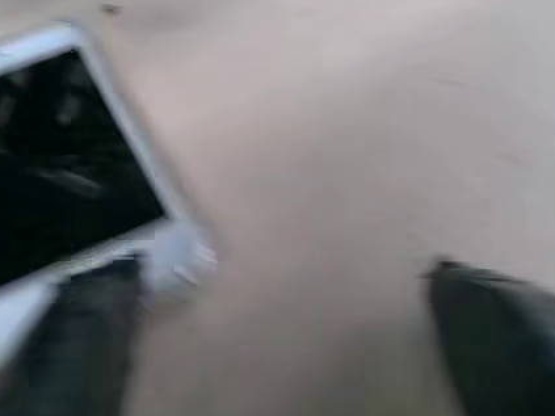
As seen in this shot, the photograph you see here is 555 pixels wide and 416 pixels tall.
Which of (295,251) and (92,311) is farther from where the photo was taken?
(295,251)

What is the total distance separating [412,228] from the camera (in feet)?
0.407

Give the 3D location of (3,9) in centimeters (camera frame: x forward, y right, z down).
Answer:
(20.7, -11.2, -8.1)

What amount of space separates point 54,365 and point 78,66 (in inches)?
5.39

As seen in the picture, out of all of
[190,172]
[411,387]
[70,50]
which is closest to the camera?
[411,387]

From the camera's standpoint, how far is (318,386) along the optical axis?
0.097m

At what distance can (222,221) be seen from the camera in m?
0.130

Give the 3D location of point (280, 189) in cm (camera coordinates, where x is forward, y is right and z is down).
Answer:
(13.6, 0.0, -0.5)

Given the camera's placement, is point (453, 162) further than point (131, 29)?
No

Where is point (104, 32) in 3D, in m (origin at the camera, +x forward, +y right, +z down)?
(0.193, -0.065, -0.066)

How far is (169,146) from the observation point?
0.497 feet

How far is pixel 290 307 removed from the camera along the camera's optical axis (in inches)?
4.35

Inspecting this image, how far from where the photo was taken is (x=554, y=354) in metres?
0.066

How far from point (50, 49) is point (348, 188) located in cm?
12.0

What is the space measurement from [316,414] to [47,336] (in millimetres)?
51

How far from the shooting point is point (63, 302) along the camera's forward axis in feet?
0.231

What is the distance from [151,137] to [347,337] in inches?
3.41

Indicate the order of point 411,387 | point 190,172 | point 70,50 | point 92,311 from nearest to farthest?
point 92,311 → point 411,387 → point 190,172 → point 70,50

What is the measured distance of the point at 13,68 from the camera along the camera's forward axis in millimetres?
173

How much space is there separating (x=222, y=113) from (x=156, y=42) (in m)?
0.048

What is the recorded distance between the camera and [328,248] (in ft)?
0.397

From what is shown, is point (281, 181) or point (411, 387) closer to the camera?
point (411, 387)

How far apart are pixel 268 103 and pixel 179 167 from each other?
3.6 centimetres
